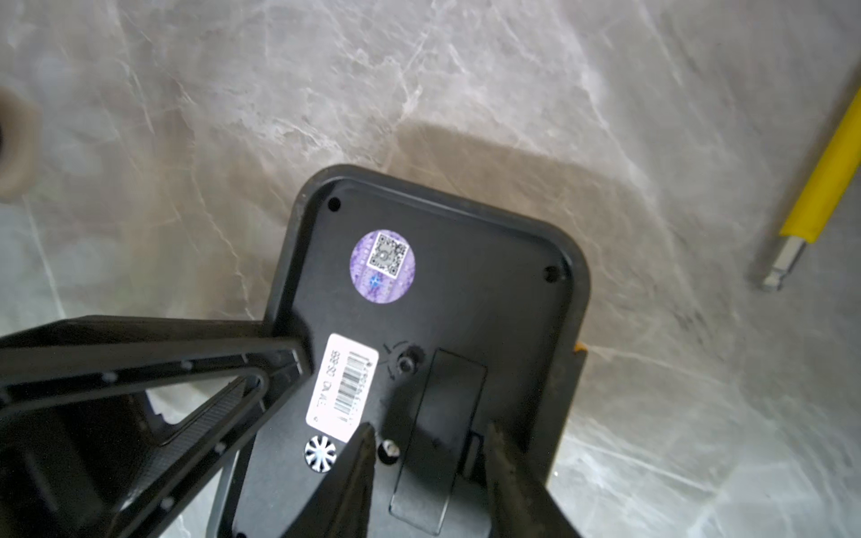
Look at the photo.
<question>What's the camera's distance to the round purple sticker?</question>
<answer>10.9cm</answer>
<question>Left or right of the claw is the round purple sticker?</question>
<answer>Left</answer>
